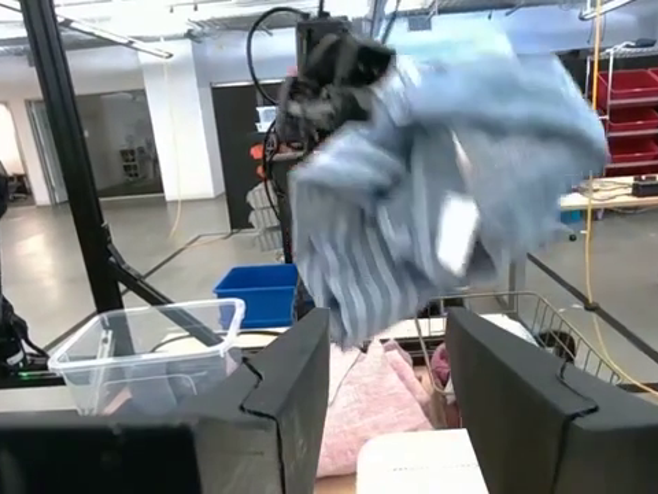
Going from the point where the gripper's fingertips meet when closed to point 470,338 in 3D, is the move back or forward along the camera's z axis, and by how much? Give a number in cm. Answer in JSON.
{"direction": "back", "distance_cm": 2.3}

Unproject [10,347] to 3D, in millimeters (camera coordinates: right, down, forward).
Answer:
(-595, 189, 842)

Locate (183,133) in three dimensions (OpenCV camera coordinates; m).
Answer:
(-1.763, -1.369, 5.444)

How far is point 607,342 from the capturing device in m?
2.33

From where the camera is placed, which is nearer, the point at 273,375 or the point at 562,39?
the point at 273,375

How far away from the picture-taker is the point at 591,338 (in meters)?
2.39

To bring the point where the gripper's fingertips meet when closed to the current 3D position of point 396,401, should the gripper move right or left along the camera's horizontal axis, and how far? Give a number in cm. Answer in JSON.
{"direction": "right", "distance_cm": 7.8}

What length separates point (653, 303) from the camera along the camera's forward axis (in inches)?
106.07

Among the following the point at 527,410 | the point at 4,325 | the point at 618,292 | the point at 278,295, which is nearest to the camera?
the point at 527,410

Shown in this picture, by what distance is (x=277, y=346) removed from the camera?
0.08 m

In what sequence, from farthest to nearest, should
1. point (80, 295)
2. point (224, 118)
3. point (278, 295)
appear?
point (224, 118) > point (80, 295) > point (278, 295)

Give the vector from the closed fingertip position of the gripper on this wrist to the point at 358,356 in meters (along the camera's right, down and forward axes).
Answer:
(0.033, 0.151, 0.584)

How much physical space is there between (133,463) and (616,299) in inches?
132.71

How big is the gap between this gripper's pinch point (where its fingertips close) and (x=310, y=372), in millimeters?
35

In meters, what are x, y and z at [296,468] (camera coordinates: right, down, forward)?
(-0.005, 0.035, 0.070)

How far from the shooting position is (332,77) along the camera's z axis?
489 millimetres

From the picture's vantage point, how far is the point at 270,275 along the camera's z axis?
9.084ft

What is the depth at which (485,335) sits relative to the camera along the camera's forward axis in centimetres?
8.4

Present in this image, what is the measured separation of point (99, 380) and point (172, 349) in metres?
0.18

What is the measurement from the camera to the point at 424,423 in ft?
1.88

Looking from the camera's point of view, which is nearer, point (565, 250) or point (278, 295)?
point (278, 295)

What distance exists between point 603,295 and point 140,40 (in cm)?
528.3

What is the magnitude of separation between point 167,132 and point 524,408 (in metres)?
5.87

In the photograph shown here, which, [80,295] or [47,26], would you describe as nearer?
[47,26]

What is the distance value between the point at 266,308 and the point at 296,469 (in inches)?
94.46

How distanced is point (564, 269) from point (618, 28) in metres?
3.08

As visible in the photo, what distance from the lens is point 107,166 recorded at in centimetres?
541.1
